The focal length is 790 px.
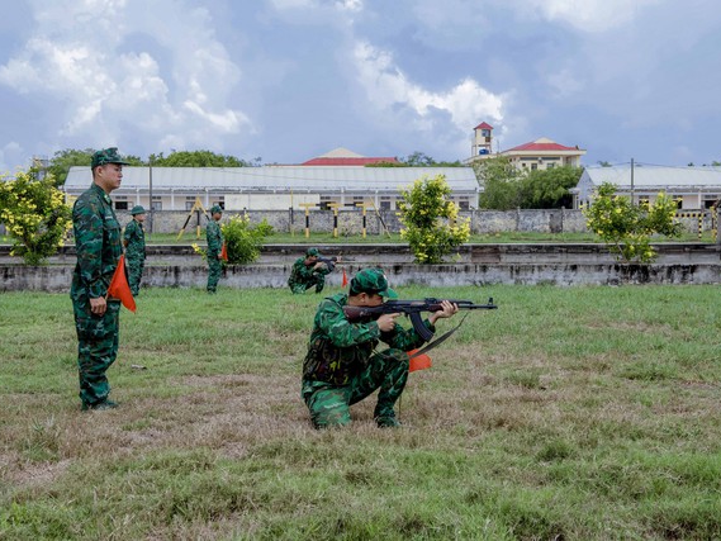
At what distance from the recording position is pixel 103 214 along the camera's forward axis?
6.63 m

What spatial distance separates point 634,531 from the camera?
3.77 metres

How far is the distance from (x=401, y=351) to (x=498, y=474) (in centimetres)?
154

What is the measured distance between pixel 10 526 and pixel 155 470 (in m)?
0.95

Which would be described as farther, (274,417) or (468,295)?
(468,295)

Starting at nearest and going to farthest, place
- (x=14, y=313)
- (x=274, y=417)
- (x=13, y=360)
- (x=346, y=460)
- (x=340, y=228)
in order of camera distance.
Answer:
(x=346, y=460)
(x=274, y=417)
(x=13, y=360)
(x=14, y=313)
(x=340, y=228)

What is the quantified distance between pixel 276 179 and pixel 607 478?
5126cm

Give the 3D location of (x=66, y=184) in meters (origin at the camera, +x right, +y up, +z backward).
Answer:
(-18.32, 5.37, -49.66)

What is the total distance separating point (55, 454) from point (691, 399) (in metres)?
4.96

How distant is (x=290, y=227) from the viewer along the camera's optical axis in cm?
3847

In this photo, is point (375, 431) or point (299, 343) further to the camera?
point (299, 343)

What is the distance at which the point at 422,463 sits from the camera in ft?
15.7

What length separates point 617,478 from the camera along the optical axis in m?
4.45

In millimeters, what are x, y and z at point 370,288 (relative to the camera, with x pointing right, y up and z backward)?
(75, -130, -5800)

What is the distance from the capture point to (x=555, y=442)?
5128 millimetres

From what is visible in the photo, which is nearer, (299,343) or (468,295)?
(299,343)

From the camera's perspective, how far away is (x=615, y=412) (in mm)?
6100

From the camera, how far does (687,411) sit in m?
6.23

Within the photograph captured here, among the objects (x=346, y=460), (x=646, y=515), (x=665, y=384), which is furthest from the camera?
(x=665, y=384)

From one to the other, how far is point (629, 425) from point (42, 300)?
37.8ft

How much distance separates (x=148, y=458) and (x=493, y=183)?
5967cm

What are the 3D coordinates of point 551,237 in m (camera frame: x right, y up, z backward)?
(8.69, 1.50, -35.80)

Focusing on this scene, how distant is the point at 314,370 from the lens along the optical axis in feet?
19.5
